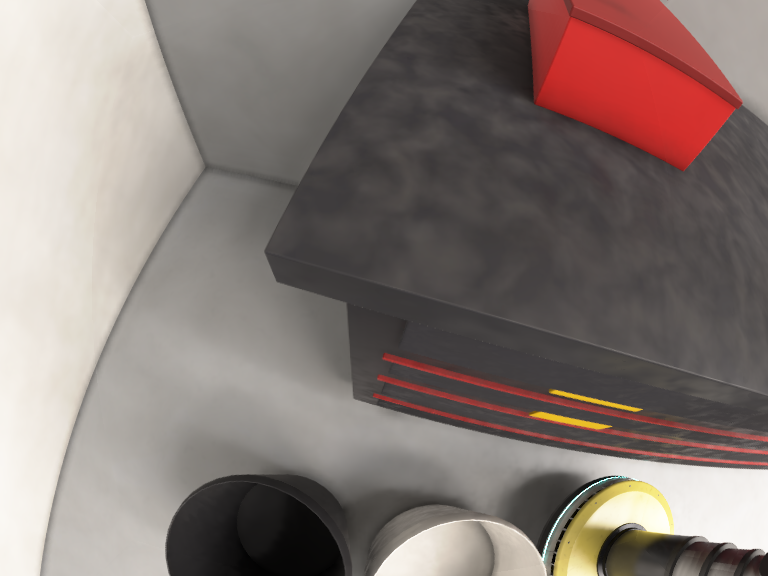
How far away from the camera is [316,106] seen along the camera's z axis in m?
1.060

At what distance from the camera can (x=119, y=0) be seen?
0.652m

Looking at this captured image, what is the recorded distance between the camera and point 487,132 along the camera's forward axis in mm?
330

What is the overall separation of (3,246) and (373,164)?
1.016 metres

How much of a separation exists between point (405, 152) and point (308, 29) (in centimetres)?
79.4

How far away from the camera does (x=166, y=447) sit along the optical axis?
38.76 inches

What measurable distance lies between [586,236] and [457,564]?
107.0 cm

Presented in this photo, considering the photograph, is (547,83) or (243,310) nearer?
(547,83)

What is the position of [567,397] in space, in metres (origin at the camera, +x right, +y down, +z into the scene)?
(0.262, 0.156, 0.471)

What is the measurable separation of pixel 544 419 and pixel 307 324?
0.821m

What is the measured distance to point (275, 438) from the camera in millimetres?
1039

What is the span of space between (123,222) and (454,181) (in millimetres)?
1254

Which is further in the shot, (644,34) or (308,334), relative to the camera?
(308,334)

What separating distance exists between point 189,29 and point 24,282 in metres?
0.893

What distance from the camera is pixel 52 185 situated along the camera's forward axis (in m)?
0.716

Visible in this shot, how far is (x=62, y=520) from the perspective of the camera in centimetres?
79.4

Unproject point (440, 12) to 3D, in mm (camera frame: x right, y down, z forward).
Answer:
(87, -424, 459)

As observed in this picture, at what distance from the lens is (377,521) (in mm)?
952

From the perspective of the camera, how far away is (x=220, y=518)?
0.794m

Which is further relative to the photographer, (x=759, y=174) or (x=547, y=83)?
(x=759, y=174)

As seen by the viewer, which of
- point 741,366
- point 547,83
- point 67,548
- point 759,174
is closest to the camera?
point 741,366

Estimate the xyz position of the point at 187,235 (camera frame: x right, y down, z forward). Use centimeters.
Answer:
(-77.9, -20.8, 132.4)

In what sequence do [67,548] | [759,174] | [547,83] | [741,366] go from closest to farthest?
1. [741,366]
2. [547,83]
3. [759,174]
4. [67,548]
